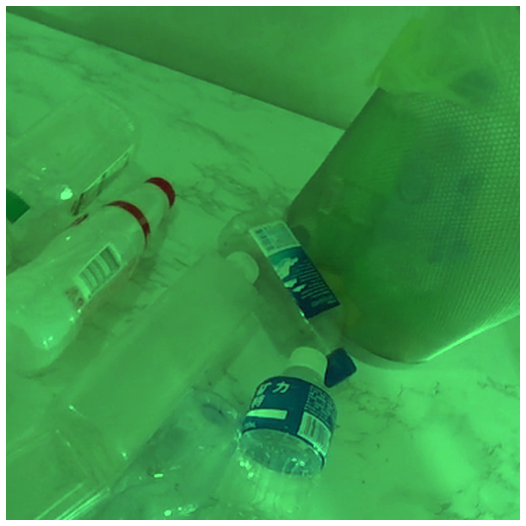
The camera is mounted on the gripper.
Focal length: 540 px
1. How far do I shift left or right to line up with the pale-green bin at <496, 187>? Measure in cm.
right by 15.2 cm
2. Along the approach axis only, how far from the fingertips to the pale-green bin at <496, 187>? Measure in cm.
~27.4 cm
